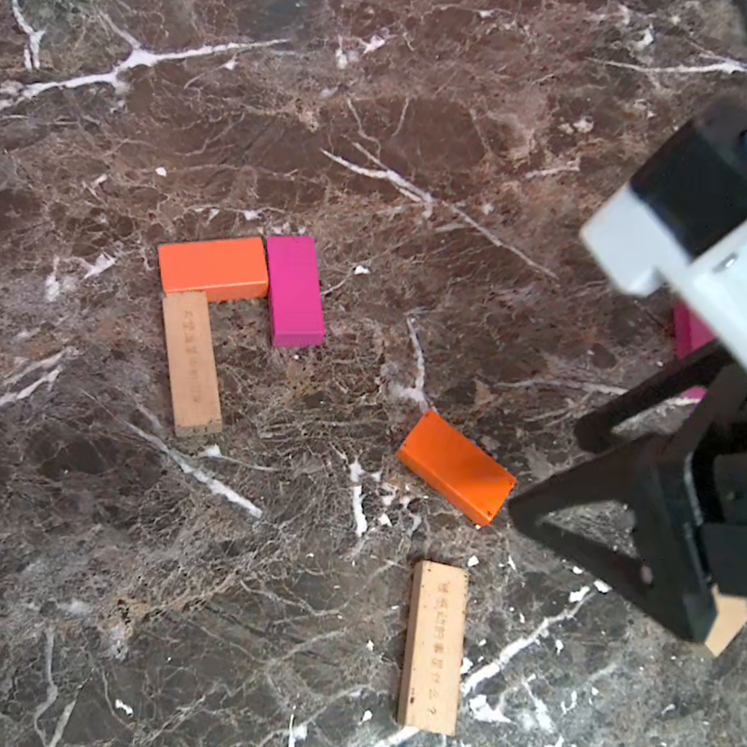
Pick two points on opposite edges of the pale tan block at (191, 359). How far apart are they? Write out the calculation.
Actual size ~ 7.5 cm
Edges: (184, 292), (199, 429)
Size in the image = sqrt((199 - 184)**2 + (429 - 292)**2) = 138 px
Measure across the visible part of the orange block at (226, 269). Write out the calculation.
Actual size ~ 5.9 cm
Edges: (161, 275), (266, 266)
Size in the image = sqrt((266 - 161)**2 + (275 - 266)**2) = 105 px
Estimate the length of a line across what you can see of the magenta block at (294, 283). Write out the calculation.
Actual size ~ 6.3 cm
Edges: (290, 237), (300, 346)
Size in the image = sqrt((300 - 290)**2 + (346 - 237)**2) = 109 px
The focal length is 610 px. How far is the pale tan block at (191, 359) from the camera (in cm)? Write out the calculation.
Distance = focal length * actual size / size in the image = 610 * 7.5 / 138 = 33.2 cm
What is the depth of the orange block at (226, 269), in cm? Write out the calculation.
Distance = focal length * actual size / size in the image = 610 * 5.9 / 105 = 34.3 cm
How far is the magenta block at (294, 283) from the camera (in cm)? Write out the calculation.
Distance = focal length * actual size / size in the image = 610 * 6.3 / 109 = 35.3 cm
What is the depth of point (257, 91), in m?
0.404
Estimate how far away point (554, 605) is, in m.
0.329
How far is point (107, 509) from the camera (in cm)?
31.2
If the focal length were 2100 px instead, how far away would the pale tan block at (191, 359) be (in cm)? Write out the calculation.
Distance = focal length * actual size / size in the image = 2100 * 7.5 / 138 = 114.1 cm
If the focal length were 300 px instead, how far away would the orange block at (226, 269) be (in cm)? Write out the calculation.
Distance = focal length * actual size / size in the image = 300 * 5.9 / 105 = 16.9 cm
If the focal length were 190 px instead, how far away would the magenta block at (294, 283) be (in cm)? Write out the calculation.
Distance = focal length * actual size / size in the image = 190 * 6.3 / 109 = 11.0 cm
